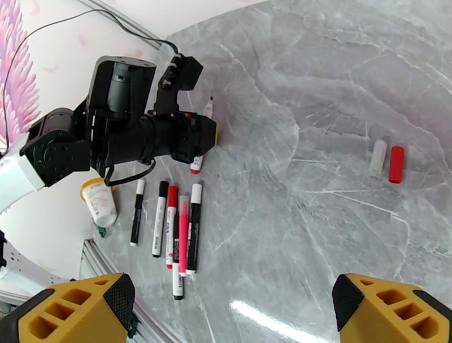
The approach depth from the fingertips to the red cap at (396, 164) is about 131 mm.
With the gripper as reference, the pale cap at (378, 156) sits to the right.
With respect to the gripper tips, the lateral displacement of the red cap at (396, 164) is 173 mm right.
